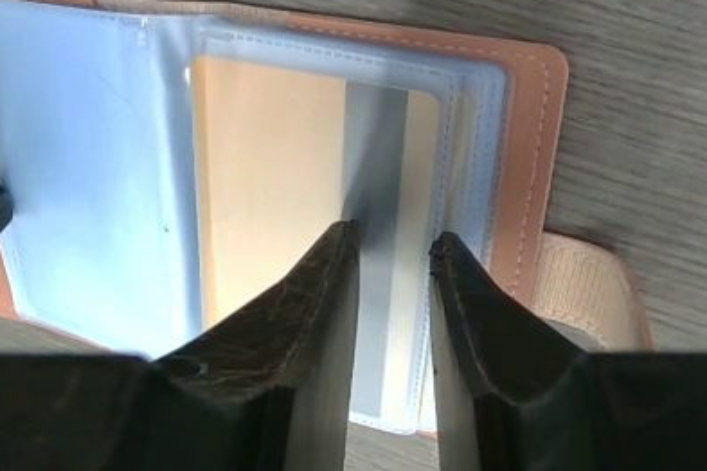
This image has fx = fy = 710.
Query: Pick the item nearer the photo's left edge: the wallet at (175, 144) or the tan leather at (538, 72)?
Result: the wallet
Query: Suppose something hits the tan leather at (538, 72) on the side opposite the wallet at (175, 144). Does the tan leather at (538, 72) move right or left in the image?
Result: left
